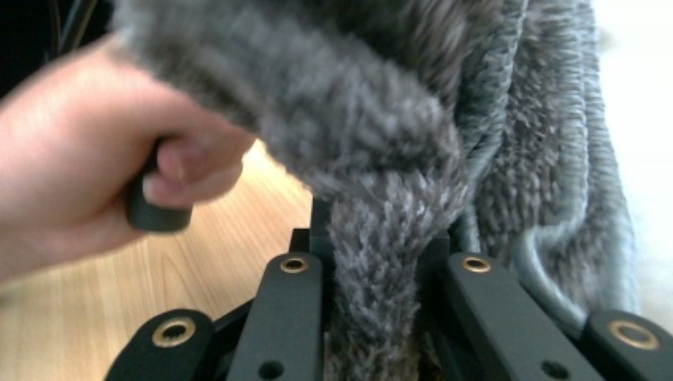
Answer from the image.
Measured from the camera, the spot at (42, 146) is 3.9 inches away.
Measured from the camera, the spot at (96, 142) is 4.0 inches away.
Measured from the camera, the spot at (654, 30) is 13.1 inches away.
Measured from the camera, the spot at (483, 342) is 2.2 inches away.
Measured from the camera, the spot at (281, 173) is 11.2 inches away.
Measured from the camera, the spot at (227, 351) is 2.6 inches away.
